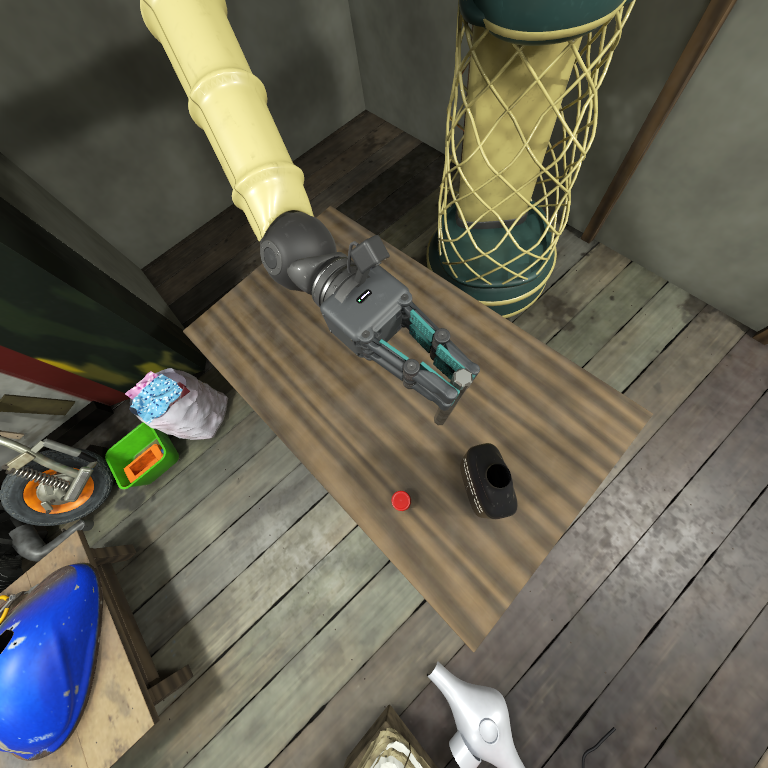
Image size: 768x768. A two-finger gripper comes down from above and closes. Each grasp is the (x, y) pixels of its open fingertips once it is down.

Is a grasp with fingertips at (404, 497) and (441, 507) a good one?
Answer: No

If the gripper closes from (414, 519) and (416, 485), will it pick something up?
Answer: No

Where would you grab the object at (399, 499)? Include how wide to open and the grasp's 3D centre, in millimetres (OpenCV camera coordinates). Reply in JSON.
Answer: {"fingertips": [[397, 515], [405, 487]], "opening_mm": 58, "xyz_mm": [36, 241, 669]}

